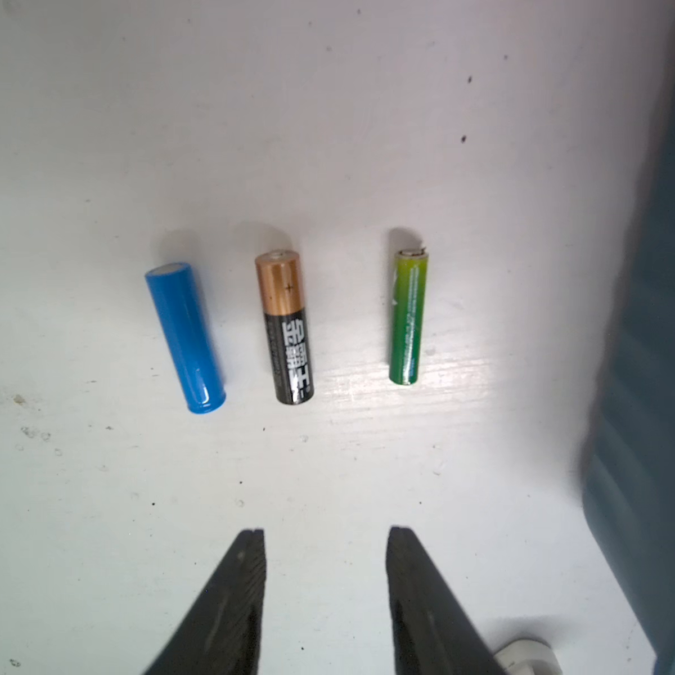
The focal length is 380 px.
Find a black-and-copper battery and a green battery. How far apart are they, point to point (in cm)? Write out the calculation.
Black-and-copper battery: at (280, 263), depth: about 11.1 cm
Green battery: at (412, 259), depth: about 11.2 cm
Difference across the image: about 3.9 cm
Depth difference = 11.2 - 11.1 = 0.1 cm
Straight-line distance = sqrt(difference across the image^2 + depth difference^2) = sqrt(3.9^2 + 0.1^2) = 3.9 cm
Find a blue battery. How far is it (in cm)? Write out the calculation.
Position in the image: (172, 284)
Edges: (166, 265), (213, 409)
Span in pixels = sqrt((213 - 166)^2 + (409 - 265)^2) = 151 px
True span: about 4.8 cm
Distance = focal length * true span / span in pixels = 380 * 4.8 / 151 = 12.1 cm
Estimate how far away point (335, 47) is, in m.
0.10
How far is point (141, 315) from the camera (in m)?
0.13
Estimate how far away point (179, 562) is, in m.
0.19
